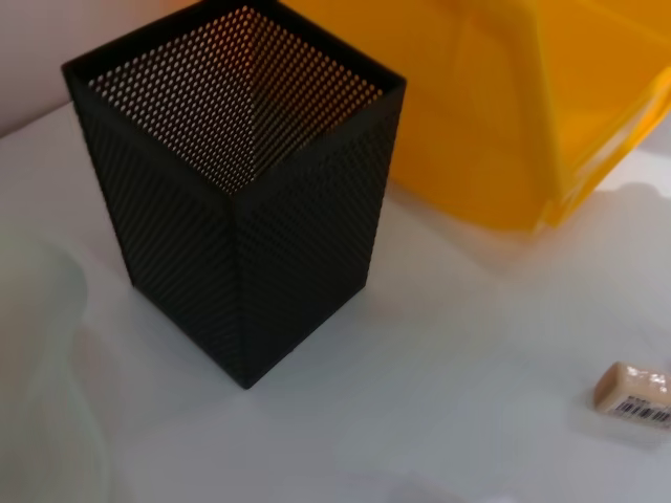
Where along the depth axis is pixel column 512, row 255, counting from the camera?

29.9 centimetres

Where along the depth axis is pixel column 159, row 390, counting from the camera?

24.3 centimetres

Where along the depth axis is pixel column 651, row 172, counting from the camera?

34.2 centimetres

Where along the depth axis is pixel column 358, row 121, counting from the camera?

18.5 centimetres

